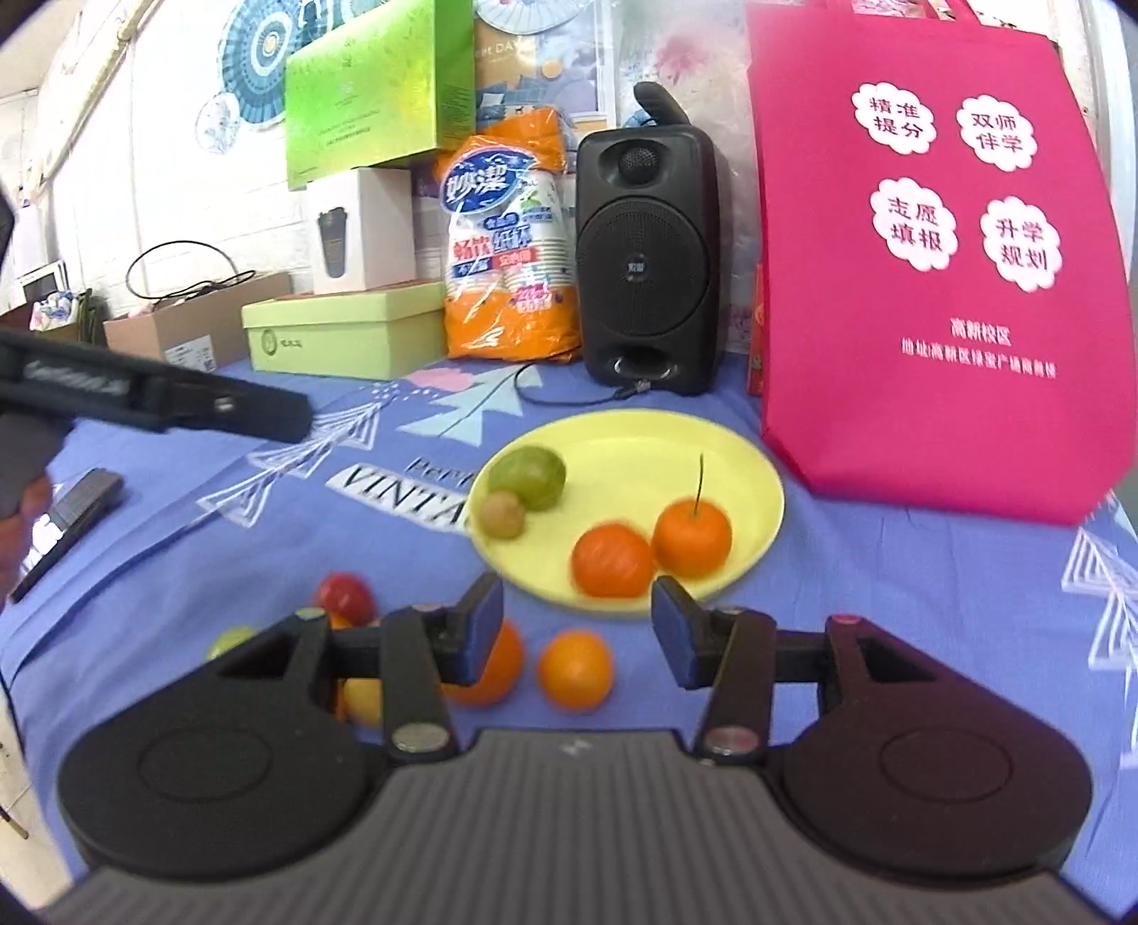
Turn the image a quarter turn counterclockwise. Which of the loose orange located at [575, 669] or the small kiwi located at [501, 514] would then be further right?
the loose orange

If the red fruit located at [346, 596] were pushed sideways until it fit snugly against the loose orange located at [575, 669], which way would it travel in the photo, left or right?
right

The pink tote bag located at [925, 249] would end up on which side, right or left, if the picture were turned through 180°?
left

